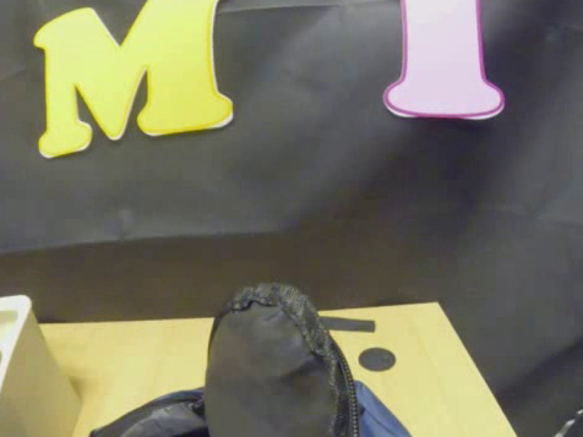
the spot at (x=305, y=290) camera range (mm): 703
range the spot at (x=312, y=228) to the spot at (x=436, y=110) (mm): 284
distance from camera to the spot at (x=112, y=81) (mm): 590
the spot at (x=436, y=110) depth from viewpoint (mm): 563
the spot at (x=223, y=266) or the spot at (x=358, y=71) in front: spot at (x=358, y=71)
the spot at (x=83, y=114) depth (mm): 610
camera-to-spot at (x=312, y=228) distance (mm): 649
3D distance between the spot at (x=305, y=290) and the spot at (x=223, y=266) (mm): 153
